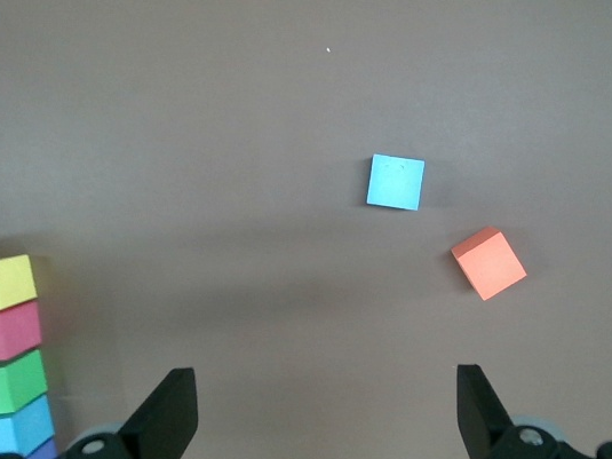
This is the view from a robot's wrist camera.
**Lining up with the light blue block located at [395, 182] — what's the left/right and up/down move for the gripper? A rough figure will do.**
60 mm right; 53 mm up

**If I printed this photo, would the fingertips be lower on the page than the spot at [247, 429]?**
No

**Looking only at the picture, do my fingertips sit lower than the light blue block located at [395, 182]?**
Yes

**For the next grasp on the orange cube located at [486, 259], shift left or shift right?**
Right

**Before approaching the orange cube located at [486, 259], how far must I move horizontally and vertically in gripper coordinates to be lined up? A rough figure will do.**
170 mm right; 38 mm down

